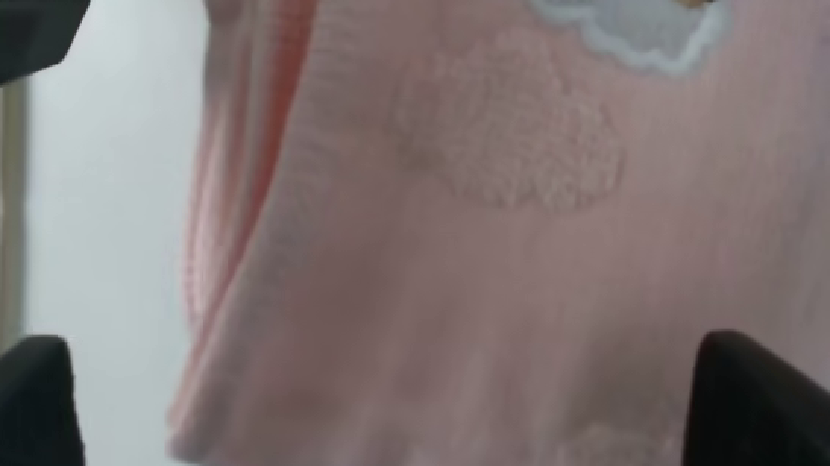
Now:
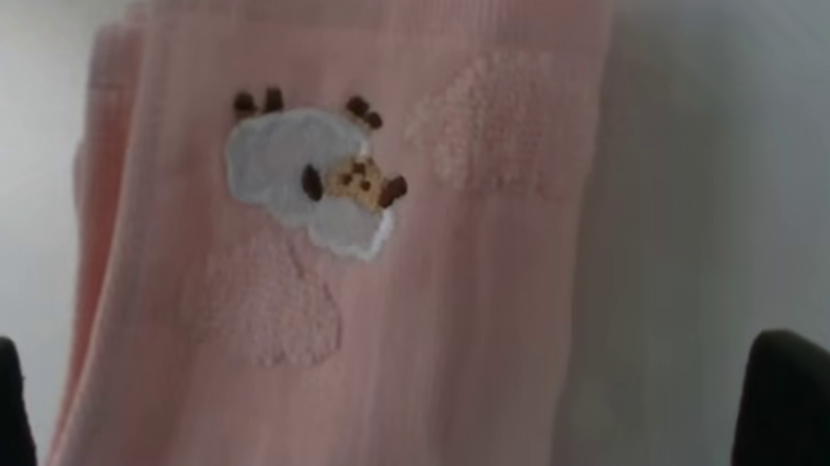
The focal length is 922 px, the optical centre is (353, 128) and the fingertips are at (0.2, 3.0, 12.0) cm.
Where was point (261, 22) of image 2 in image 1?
out of view
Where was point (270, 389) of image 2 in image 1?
[511, 235]
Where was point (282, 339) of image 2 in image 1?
[535, 171]
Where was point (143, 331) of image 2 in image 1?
[346, 146]
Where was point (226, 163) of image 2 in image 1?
out of view
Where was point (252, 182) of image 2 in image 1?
out of view
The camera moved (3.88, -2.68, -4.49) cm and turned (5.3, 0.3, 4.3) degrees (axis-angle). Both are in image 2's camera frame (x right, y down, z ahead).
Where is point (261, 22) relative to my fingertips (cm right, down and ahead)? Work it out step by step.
Same point in image 1: out of view, so can't triangulate
Estimated depth: about 18.5 cm
Right of the camera = (x - centre x) * depth / focal length = (261 - 353) * 18.5 / 922 = -1.8 cm
Down from the camera = (y - centre y) * depth / focal length = (22 - 128) * 18.5 / 922 = -2.1 cm
From the fingertips = (right, down, depth) - fingertips = (-1.8, -2.1, 18.5) - (0.2, 3.0, 12.0) = (-2.0, -5.1, 6.5) cm
Between the fingers? no
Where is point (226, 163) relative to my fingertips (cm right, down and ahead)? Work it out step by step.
Same point in image 1: out of view, so can't triangulate
Estimated depth: about 18.8 cm
Right of the camera = (x - centre x) * depth / focal length = (226 - 353) * 18.8 / 922 = -2.6 cm
Down from the camera = (y - centre y) * depth / focal length = (163 - 128) * 18.8 / 922 = 0.7 cm
From the fingertips = (right, down, depth) - fingertips = (-2.6, 0.7, 18.8) - (0.2, 3.0, 12.0) = (-2.8, -2.3, 6.8) cm
Between the fingers? no
